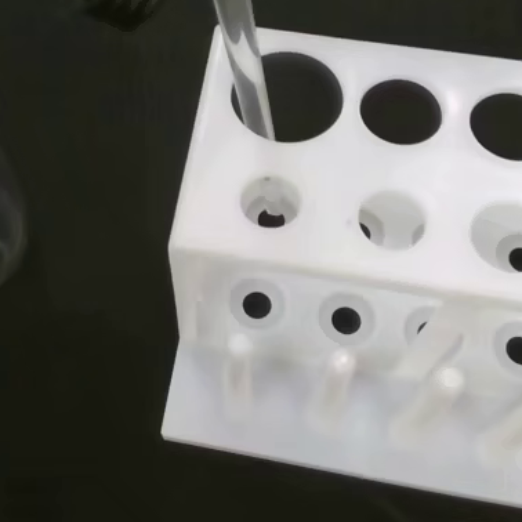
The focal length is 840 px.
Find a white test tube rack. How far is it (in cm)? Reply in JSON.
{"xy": [408, 275], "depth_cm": 20.7}
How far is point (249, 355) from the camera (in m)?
0.22
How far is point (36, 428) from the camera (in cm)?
27.9
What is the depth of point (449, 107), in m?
0.23
